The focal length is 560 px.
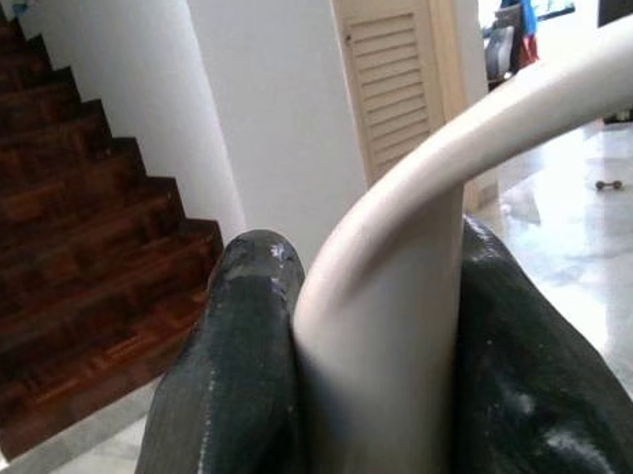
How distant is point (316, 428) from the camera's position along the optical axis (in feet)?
0.230

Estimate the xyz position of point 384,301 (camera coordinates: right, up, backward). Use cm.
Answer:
(0.7, -0.7, -6.0)

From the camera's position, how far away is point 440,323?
0.063 meters

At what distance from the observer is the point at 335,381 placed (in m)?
0.066

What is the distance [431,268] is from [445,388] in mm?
17

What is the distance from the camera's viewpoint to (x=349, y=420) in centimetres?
6.8

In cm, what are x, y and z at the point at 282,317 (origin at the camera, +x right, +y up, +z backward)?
(-0.4, -1.0, -7.1)

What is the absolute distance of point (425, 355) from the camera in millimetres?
63

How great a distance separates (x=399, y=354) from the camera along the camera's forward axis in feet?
0.206

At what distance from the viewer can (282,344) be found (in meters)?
0.066

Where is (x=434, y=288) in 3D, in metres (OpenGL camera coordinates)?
(0.013, -0.006, -0.061)

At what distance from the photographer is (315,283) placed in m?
0.064

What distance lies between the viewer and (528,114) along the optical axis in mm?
75
